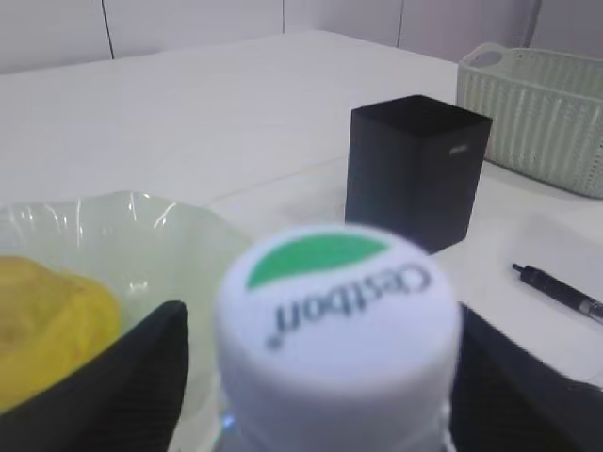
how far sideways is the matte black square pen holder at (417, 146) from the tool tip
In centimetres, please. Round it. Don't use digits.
seven centimetres to the right

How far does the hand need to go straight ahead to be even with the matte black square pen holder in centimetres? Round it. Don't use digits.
nineteen centimetres

